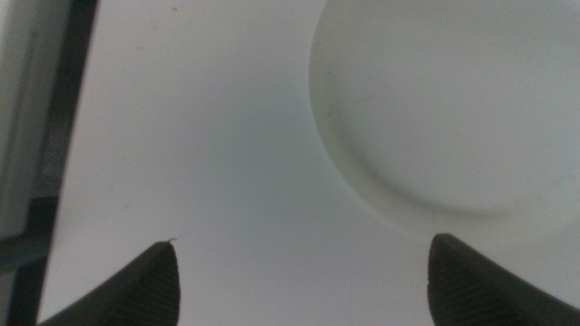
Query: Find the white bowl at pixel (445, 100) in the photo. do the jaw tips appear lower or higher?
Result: lower
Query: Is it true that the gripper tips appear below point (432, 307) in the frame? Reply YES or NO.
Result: NO
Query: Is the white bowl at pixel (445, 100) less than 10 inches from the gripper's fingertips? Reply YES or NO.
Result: YES
